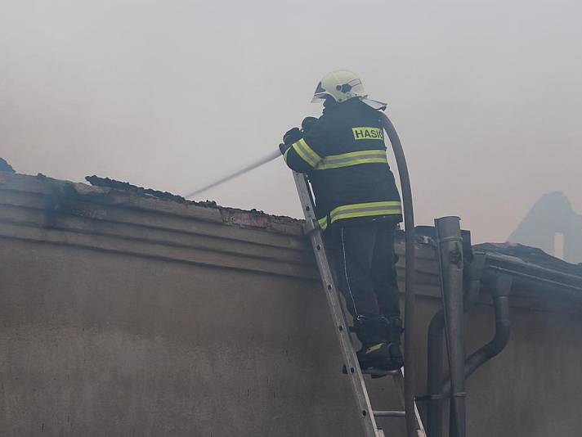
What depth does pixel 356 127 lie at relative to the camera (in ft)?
29.4

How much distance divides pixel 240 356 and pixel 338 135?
1358mm

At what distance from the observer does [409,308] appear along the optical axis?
8.34 m

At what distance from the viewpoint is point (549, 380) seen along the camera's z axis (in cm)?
1231

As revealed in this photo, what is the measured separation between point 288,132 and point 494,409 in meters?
3.19

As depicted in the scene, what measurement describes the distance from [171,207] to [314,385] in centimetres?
165

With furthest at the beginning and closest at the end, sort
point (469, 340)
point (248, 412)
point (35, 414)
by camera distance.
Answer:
point (469, 340)
point (248, 412)
point (35, 414)

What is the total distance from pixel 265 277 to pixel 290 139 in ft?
2.70

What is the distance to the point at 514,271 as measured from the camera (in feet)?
36.1

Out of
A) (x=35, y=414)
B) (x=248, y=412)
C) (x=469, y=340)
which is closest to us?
(x=35, y=414)

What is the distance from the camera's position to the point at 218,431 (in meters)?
8.30

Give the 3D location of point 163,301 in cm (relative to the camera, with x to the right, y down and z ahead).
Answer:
(-65, 42, 813)

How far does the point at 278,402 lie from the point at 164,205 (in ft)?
4.66

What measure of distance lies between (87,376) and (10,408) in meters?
0.54

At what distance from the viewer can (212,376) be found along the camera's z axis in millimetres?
8338

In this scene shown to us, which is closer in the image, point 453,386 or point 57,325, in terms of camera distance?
point 57,325

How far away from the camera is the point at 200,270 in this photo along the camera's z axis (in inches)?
333

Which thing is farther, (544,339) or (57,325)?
(544,339)

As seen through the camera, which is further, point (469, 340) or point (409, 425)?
point (469, 340)

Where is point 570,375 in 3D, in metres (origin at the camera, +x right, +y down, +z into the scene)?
(2.23, 1.25, 12.70)

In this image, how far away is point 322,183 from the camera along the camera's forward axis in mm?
9069

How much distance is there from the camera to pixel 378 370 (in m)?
8.65

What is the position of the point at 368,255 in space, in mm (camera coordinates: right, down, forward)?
(425, 204, 8763)
